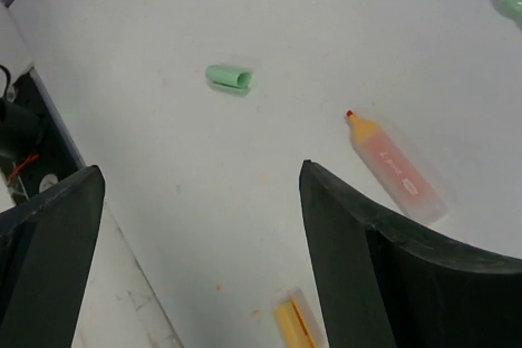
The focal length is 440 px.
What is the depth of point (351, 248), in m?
0.093
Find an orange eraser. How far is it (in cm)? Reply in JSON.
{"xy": [296, 329], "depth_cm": 31.2}
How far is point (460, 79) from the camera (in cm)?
32.7
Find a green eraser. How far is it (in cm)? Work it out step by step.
Position in the image: (229, 77)
Edge pixels: (205, 71), (250, 82)
Apparent size = sqrt((250 - 205)^2 + (82 - 71)^2) = 46 px
Actual size: about 4.5 cm
Depth = focal length * actual size / apparent size = 440 * 4.5 / 46 = 43.0 cm
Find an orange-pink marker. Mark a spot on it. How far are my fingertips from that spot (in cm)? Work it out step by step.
Where the fingertips would meet: pixel (200, 174), depth: about 14.9 cm
Orange-pink marker: pixel (395, 165), depth: about 32.0 cm
Ahead = object depth - fingertip depth = 32.0 - 14.9 = 17.1 cm
Right of the fingertips: about 13.6 cm
Down from the fingertips: about 1.6 cm
Total distance = sqrt(ahead^2 + right^2 + down^2) = sqrt(17.1^2 + 13.6^2 + 1.6^2) = 21.9 cm
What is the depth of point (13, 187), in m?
0.536
